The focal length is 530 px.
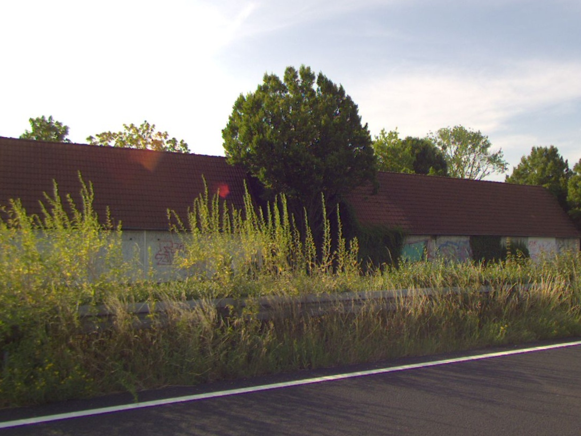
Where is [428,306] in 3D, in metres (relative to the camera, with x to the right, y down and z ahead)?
(2.09, 1.28, 7.83)

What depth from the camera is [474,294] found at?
844 cm

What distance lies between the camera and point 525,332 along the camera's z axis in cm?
787

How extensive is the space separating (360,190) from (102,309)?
23.6 m

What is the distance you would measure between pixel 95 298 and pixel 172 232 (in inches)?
776

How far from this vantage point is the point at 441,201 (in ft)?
115

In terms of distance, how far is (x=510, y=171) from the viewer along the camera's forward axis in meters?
45.5

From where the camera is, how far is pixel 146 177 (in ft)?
86.7

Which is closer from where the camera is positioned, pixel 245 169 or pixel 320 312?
pixel 320 312

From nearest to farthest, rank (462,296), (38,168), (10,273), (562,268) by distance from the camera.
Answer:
(10,273), (462,296), (562,268), (38,168)

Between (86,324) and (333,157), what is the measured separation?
66.2 ft

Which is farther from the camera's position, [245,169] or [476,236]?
[476,236]

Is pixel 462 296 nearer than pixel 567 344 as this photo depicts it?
No

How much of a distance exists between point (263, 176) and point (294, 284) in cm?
2062

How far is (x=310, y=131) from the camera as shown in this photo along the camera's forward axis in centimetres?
2491

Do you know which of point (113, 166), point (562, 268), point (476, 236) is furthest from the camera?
point (476, 236)

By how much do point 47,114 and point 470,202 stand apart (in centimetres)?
2879

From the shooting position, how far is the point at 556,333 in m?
7.92

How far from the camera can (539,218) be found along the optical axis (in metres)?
38.8

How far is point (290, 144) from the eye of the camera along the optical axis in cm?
2437

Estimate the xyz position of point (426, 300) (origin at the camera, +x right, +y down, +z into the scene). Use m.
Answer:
(2.13, 1.24, 8.15)

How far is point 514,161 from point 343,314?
42830mm

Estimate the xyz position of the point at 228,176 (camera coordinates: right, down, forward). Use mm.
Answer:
(-3366, -2132, 28637)
